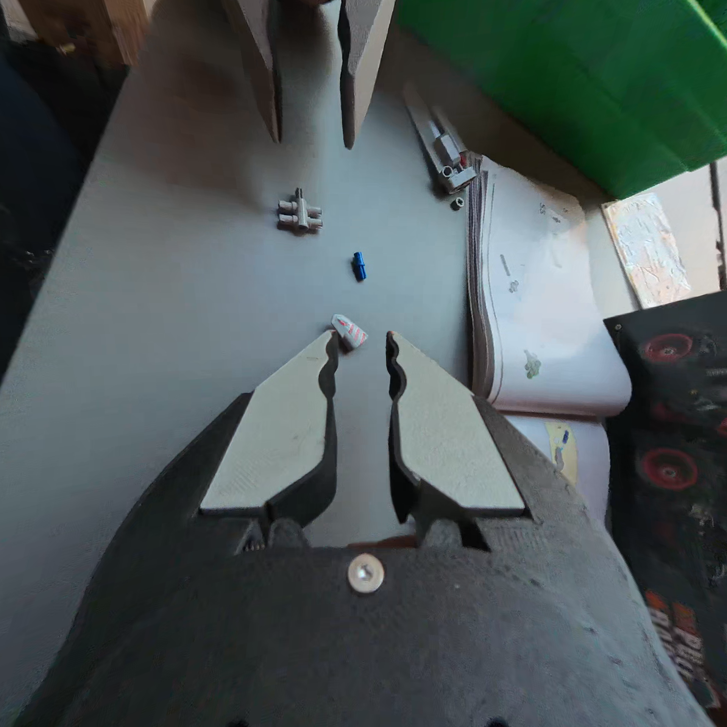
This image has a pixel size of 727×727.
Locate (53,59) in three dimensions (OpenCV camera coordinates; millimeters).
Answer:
(-294, -289, 290)

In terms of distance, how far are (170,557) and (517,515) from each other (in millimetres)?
67

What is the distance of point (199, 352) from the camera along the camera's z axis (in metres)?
0.148

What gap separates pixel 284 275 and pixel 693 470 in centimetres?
28.8

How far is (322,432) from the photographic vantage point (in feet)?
0.265

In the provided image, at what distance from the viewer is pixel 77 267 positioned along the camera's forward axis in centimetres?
13.4

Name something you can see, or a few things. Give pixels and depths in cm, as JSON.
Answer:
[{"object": "grey table", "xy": [177, 314], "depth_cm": 14.6}, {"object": "blue pin", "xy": [359, 266], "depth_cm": 18.2}, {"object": "green bin", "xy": [558, 78], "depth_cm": 22.6}]

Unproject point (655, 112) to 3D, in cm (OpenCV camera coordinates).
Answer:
(21.6, -18.5, 22.6)

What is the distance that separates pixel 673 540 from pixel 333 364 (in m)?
0.262

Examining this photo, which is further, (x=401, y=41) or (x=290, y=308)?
(x=401, y=41)

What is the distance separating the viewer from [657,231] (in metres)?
0.325

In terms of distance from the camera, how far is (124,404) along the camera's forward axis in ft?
0.439

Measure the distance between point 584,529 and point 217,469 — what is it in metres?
0.079

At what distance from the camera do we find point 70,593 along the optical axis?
119 millimetres

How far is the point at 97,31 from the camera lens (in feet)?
2.258

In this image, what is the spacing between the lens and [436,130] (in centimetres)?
22.4

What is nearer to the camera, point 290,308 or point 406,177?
point 290,308

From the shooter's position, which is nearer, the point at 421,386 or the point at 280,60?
the point at 421,386
